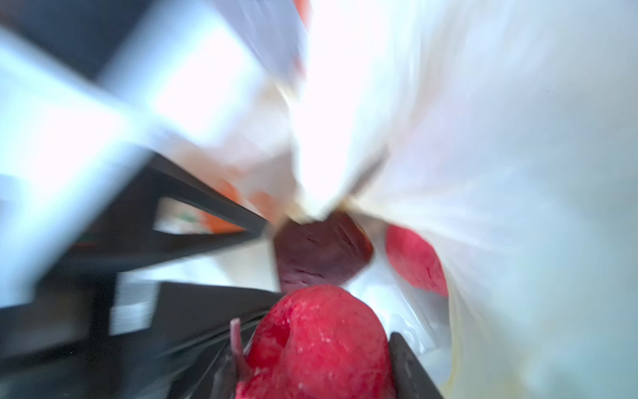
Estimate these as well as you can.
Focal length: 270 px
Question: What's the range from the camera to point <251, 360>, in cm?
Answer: 8.1cm

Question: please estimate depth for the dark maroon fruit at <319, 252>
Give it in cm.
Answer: 18.2cm

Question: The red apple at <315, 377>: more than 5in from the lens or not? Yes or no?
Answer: no

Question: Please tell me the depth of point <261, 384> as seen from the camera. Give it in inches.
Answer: 3.0in

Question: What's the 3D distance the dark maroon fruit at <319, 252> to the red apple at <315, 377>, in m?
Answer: 0.110m

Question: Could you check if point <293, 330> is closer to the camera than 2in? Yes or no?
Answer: no

